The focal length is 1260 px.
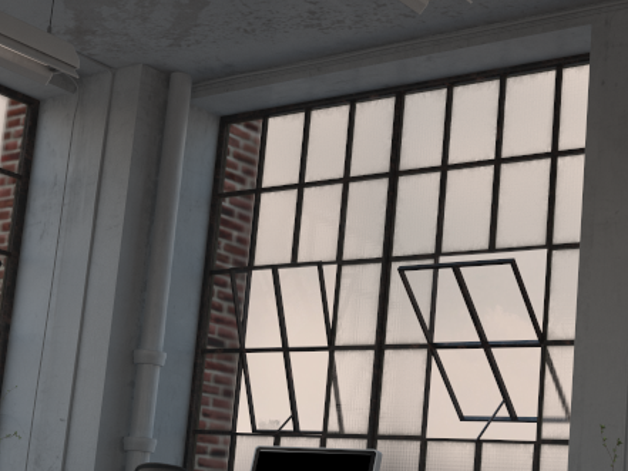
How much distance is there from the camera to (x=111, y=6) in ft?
20.3

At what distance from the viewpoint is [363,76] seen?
649cm

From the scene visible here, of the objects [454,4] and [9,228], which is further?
[9,228]

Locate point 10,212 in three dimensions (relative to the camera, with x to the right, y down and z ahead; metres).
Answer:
(-1.70, -0.12, 7.19)

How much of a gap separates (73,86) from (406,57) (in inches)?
81.0

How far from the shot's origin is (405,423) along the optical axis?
6092 mm

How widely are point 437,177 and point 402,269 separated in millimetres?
643

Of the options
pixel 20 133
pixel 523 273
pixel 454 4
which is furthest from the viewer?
pixel 523 273

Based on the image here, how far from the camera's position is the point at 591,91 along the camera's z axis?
18.1 ft

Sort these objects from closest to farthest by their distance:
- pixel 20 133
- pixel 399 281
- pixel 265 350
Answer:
pixel 399 281, pixel 265 350, pixel 20 133

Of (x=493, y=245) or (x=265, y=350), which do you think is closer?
(x=493, y=245)

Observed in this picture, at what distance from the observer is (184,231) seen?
7.05 metres

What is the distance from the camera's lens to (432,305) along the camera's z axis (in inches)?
234

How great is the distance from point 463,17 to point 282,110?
58.2 inches

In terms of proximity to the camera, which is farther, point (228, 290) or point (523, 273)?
point (523, 273)

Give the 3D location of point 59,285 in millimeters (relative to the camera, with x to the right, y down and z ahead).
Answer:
(-1382, 274, 6897)

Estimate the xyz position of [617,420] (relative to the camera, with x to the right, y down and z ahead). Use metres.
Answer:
(1.23, 0.75, 5.06)

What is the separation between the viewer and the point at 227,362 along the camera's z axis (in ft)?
22.7

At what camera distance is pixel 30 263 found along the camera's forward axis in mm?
7091

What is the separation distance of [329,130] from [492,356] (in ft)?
5.39

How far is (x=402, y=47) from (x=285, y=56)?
0.68 meters

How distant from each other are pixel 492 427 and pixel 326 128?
1163 inches

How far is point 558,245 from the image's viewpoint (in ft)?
19.0
